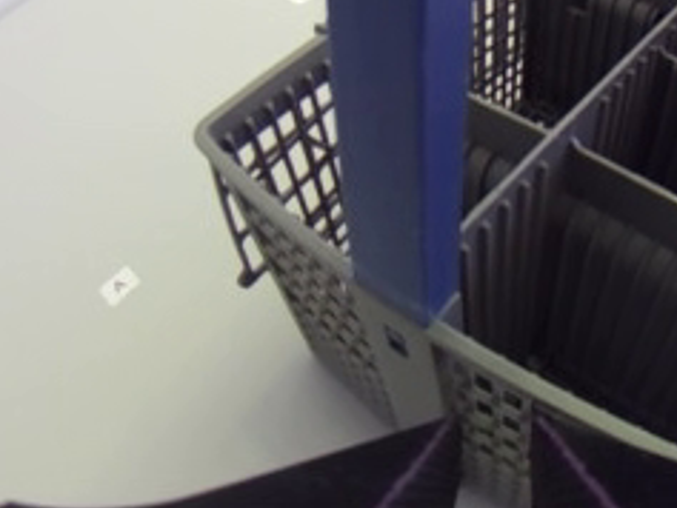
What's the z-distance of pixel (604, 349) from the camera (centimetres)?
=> 16.7 cm
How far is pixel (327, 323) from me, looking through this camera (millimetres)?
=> 190 mm
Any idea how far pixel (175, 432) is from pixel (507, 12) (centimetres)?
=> 20.9 cm
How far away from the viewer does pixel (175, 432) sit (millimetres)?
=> 244 mm
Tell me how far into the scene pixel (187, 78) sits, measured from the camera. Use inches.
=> 14.9 in
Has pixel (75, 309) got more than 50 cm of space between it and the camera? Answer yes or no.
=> No
